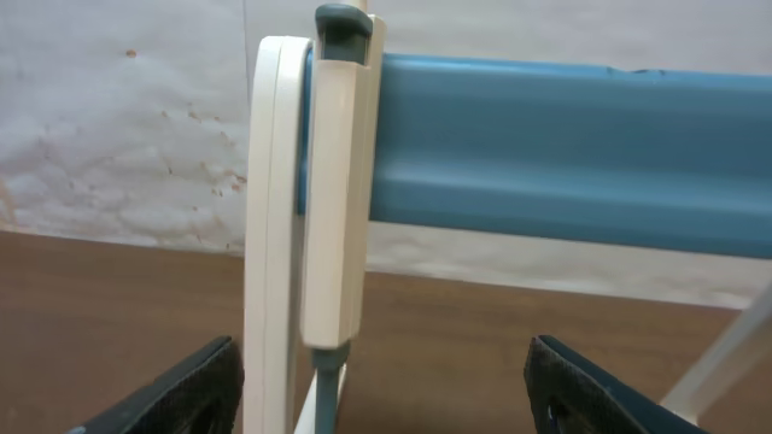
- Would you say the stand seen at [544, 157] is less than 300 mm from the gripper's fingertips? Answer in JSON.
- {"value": true}
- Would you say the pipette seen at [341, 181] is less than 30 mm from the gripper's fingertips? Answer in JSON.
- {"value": false}
